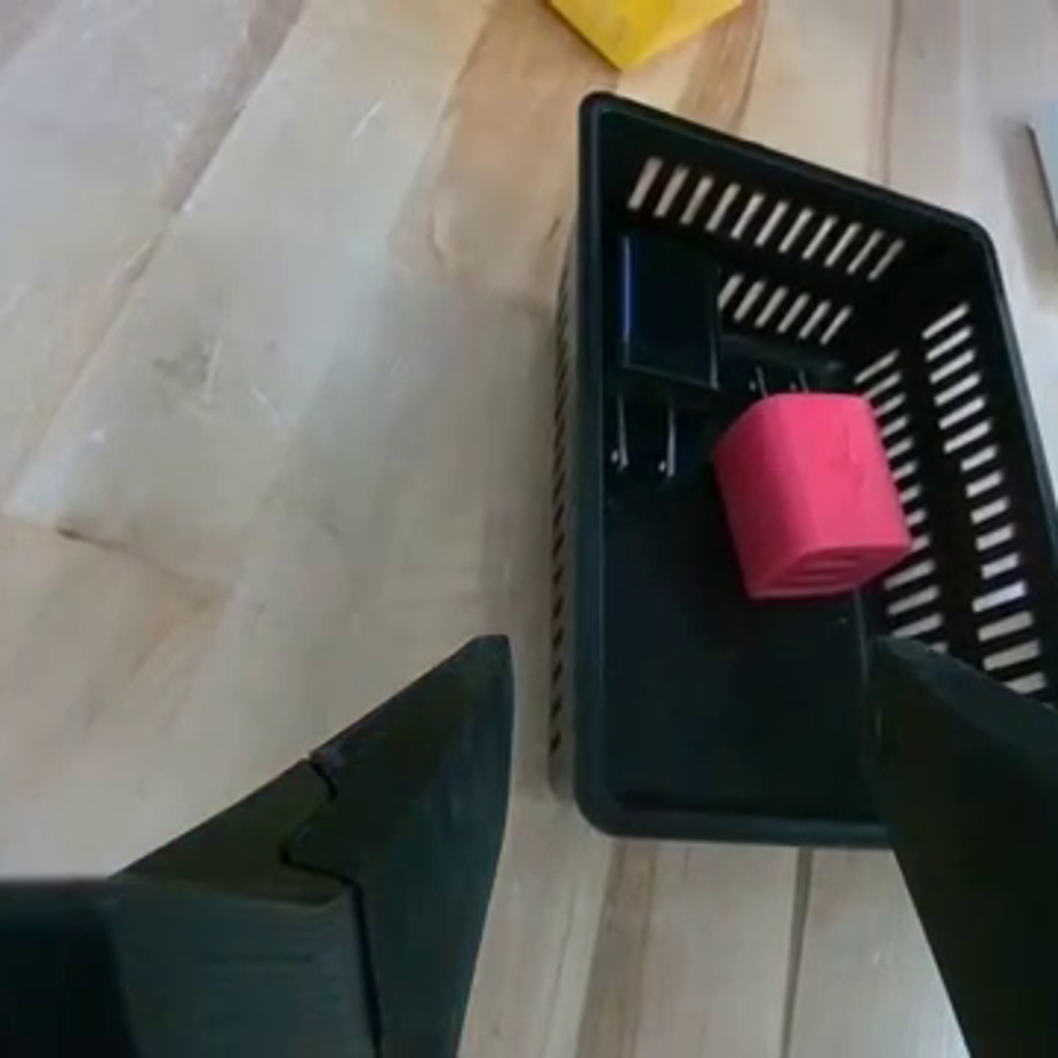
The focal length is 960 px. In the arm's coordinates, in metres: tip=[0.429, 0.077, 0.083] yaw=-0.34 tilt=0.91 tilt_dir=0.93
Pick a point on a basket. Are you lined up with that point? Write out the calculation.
Basket: pixel (697, 706)
Where the gripper would land if lowered straight down: (594, 776)
Offset right in the image ~ 0.042 m
Offset up in the image ~ 0.031 m
Image right, in the arm's axes = (cos(yaw), sin(yaw)) = (cos(-0.34), sin(-0.34)) = (0.943, -0.333)
Image up, in the arm's axes = (-sin(yaw), cos(yaw)) = (0.333, 0.943)
Move = offset right * image right + offset up * image up = 0.042 * (0.943, -0.333) + 0.031 * (0.333, 0.943) = (0.050, 0.015) m
New position = tip + move = (0.429, 0.077) + (0.050, 0.015) = (0.479, 0.092) m
Length of the move = sqrt(0.050**2 + 0.015**2) = 0.052 m
Lined up (within 0.02 m)? 0.052 >= 0.02, so no
